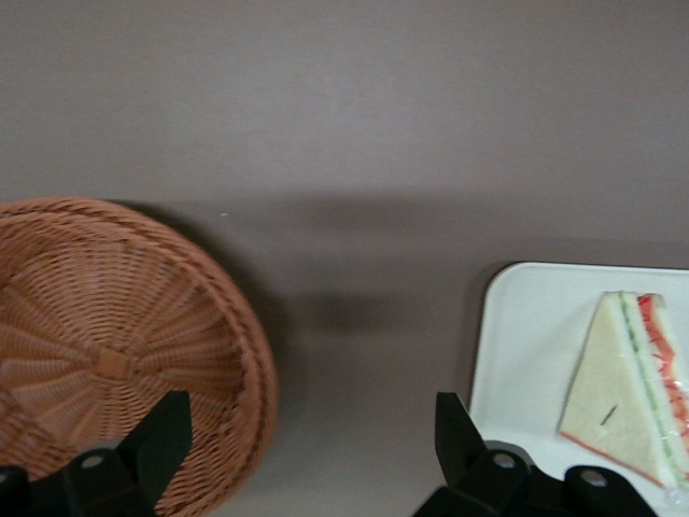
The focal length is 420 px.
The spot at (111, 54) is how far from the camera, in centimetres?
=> 31.5
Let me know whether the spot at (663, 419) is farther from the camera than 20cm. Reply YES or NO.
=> YES
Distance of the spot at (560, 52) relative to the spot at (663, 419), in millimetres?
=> 284
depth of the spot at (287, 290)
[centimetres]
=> 35.9
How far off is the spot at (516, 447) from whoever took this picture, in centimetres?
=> 39.5
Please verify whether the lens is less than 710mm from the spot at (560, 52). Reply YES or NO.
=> YES
